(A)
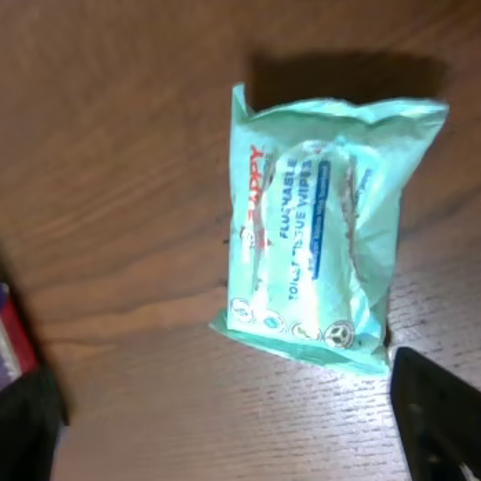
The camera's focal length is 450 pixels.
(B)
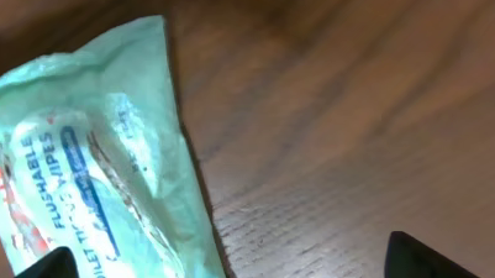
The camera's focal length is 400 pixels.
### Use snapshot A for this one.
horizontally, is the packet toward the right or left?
right

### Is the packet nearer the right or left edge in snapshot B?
left

